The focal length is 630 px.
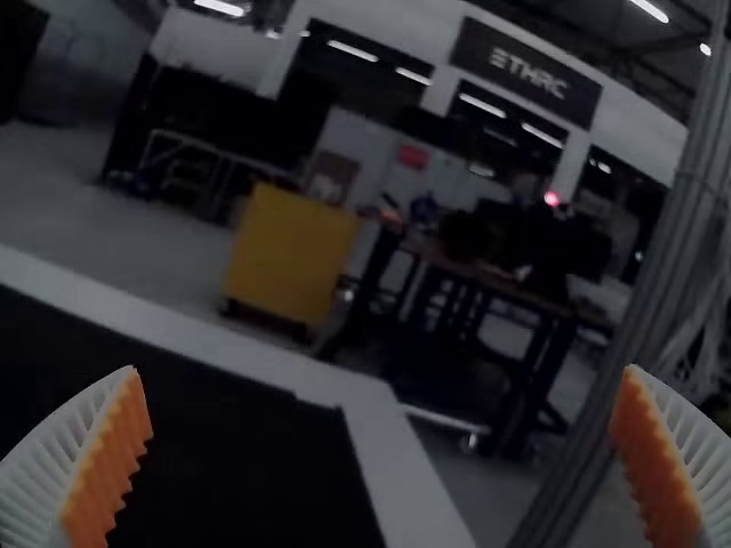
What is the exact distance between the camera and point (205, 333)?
1.066 m

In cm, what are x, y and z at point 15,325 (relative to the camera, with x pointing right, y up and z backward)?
(-48.8, -5.2, -72.3)

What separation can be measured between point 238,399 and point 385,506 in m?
0.264

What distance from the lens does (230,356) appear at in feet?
3.290

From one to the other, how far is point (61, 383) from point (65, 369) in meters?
0.045

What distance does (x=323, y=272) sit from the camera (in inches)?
135.81

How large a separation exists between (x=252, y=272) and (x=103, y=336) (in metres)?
2.590

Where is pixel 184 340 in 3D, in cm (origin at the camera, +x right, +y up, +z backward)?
(-30.9, -8.7, -98.8)

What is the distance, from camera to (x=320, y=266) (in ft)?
11.289

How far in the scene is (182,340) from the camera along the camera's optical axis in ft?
3.224

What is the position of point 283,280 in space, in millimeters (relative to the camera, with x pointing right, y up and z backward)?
(-493, 40, -3434)

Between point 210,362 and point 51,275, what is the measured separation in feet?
1.192

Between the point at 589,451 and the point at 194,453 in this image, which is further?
the point at 589,451

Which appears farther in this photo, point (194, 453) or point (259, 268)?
point (259, 268)

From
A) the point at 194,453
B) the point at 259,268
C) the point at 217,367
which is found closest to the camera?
the point at 194,453

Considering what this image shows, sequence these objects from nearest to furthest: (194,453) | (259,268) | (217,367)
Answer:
(194,453)
(217,367)
(259,268)

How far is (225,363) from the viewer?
0.967 meters

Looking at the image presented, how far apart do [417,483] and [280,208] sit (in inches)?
106.79

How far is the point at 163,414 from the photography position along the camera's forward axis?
0.694 metres

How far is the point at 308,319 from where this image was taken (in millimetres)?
3487

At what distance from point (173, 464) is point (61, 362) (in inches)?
8.91

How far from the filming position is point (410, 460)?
0.862 meters

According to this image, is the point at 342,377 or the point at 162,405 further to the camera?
the point at 342,377
